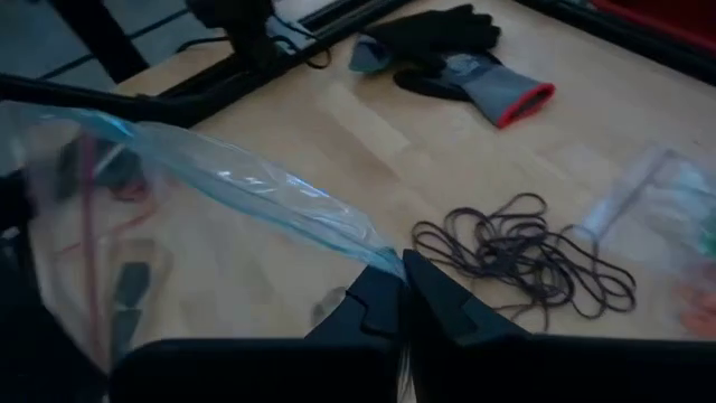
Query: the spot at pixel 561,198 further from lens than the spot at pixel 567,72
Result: No
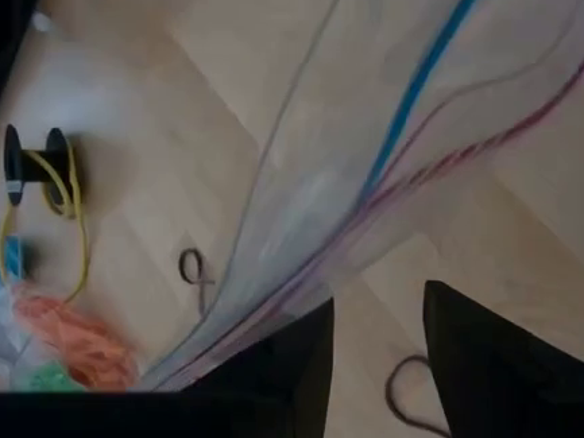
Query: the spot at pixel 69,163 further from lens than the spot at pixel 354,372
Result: Yes
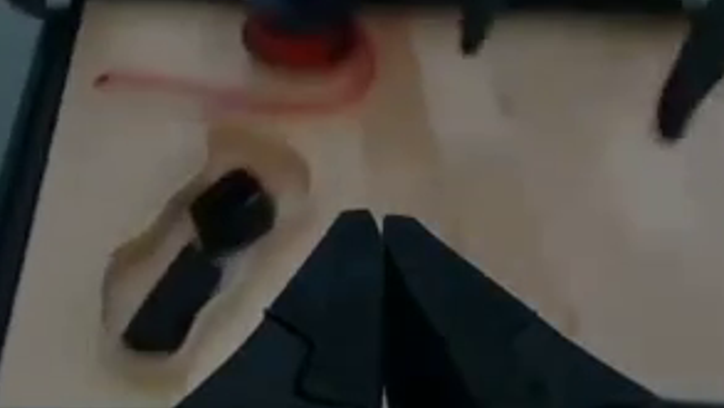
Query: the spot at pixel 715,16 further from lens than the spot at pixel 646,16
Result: No
